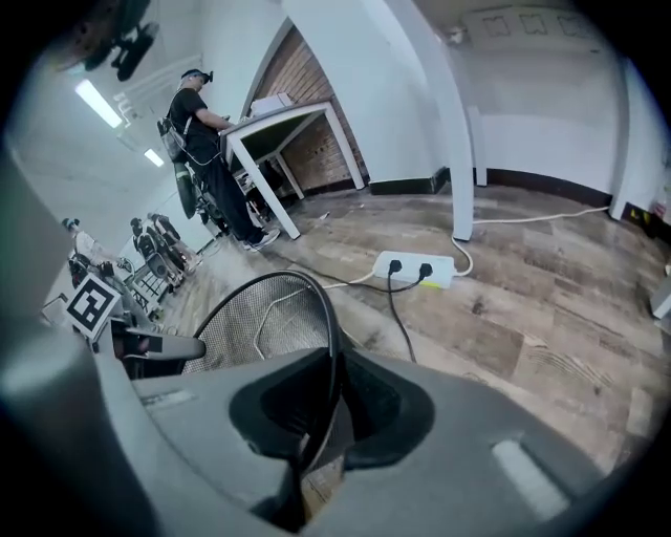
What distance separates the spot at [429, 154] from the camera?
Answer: 60.8 cm
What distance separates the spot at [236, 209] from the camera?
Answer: 104.3 cm
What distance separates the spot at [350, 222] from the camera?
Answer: 85.4 cm
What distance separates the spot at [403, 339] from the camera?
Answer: 31.8 cm
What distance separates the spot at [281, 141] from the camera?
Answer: 137.5 cm
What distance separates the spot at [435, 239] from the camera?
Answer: 48.9 cm
